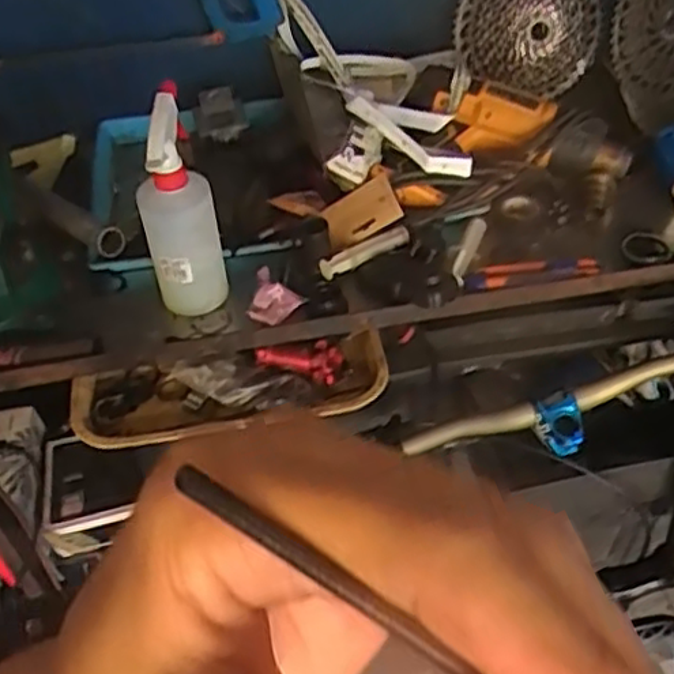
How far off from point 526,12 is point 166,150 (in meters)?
0.512

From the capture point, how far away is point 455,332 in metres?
0.939

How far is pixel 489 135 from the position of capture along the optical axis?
3.038 feet

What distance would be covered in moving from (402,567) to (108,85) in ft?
3.322

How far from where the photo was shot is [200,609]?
0.461ft

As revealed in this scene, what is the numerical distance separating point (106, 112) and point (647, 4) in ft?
2.278

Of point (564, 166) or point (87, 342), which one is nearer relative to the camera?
point (87, 342)

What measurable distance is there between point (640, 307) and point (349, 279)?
1.171 ft

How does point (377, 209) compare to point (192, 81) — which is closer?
point (377, 209)

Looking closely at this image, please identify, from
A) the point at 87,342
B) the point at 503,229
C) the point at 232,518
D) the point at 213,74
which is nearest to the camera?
the point at 232,518

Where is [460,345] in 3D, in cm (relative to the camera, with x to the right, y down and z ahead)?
(14.8, 1.0, 95.7)

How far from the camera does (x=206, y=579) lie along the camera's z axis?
138 millimetres

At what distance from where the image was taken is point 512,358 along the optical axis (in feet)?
3.257

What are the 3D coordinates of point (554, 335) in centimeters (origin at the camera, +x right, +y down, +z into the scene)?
(26.1, -0.1, 95.8)

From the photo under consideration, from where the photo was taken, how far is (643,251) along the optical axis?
892 mm

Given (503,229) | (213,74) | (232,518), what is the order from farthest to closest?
(213,74) > (503,229) > (232,518)

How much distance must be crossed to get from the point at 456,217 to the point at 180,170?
317 mm

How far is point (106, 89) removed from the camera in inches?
40.14

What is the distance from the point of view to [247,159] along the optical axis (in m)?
0.983

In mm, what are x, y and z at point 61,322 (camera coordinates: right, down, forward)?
(-290, -16, 842)

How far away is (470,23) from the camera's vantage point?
3.335 ft

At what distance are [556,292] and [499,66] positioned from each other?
0.360 meters

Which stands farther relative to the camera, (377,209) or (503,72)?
(503,72)
